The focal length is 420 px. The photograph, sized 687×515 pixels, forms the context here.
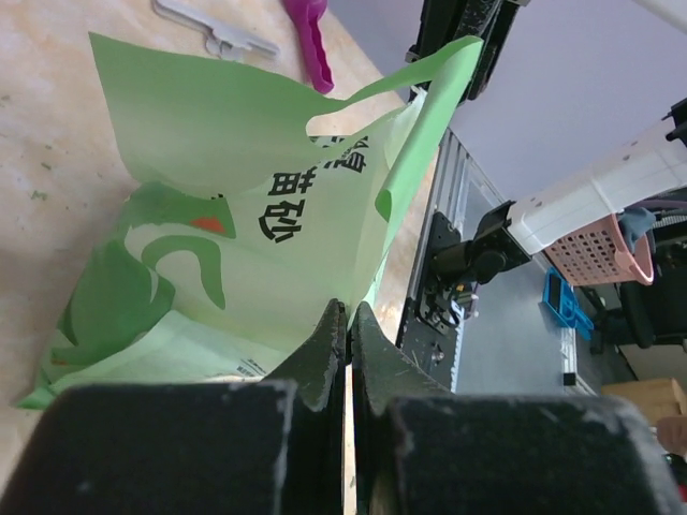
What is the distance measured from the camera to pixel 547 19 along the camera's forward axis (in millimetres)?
626

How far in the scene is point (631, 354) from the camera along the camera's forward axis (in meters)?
3.87

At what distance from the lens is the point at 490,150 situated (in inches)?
32.62

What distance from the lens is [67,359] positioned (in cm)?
26.2

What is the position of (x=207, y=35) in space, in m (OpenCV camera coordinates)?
(-0.152, -0.240, 0.448)

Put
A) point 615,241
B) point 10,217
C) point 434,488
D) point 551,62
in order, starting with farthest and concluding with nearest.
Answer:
point 615,241, point 551,62, point 10,217, point 434,488

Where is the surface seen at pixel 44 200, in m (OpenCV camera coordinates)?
(-0.221, -0.042, 0.301)

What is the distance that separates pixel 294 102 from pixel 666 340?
13.341ft

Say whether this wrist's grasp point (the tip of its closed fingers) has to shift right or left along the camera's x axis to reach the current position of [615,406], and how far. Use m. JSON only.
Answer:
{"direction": "right", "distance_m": 0.020}

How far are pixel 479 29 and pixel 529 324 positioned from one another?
2.211 feet

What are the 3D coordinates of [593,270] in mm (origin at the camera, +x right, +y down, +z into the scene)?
(584, 31, 996)

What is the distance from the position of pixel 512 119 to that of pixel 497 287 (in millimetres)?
311

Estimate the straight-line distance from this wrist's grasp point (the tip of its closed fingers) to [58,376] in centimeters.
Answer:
22.5

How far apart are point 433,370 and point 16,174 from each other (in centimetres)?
49.6

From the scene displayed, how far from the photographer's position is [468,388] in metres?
0.63

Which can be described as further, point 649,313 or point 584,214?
point 649,313

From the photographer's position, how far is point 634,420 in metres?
0.03

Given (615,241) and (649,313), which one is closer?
(615,241)

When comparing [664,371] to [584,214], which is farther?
[664,371]

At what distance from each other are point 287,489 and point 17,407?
311 millimetres

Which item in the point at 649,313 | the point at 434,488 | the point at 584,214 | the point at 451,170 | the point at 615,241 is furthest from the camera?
the point at 649,313

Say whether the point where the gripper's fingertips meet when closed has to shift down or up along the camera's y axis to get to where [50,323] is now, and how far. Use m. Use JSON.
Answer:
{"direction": "down", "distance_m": 0.026}

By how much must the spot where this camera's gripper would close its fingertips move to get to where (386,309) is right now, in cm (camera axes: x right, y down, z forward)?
(4.8, 4.8, 39.8)

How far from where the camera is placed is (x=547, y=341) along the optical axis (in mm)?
892

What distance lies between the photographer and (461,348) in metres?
0.65

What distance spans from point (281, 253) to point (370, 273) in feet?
0.15

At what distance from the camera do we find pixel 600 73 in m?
0.66
